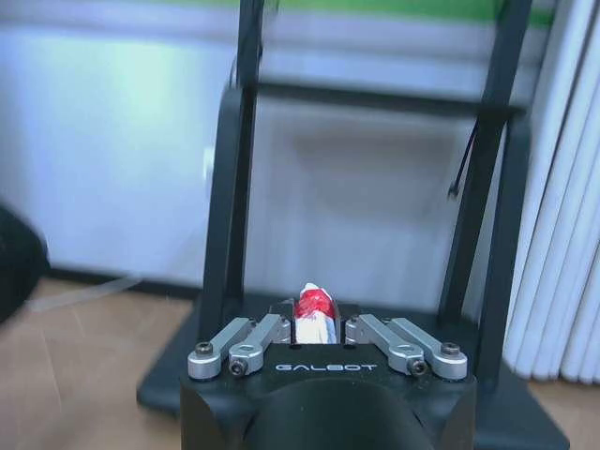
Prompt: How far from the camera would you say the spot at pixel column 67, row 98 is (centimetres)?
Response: 96.1 centimetres.

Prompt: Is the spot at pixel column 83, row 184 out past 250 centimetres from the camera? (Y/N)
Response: N.

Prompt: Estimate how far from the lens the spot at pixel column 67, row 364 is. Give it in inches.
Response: 30.5 inches.

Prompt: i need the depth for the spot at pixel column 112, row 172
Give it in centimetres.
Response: 99.8 centimetres.

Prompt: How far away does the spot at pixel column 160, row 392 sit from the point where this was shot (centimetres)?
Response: 60.0 centimetres.

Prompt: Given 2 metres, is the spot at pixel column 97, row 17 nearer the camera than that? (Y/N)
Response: Y.

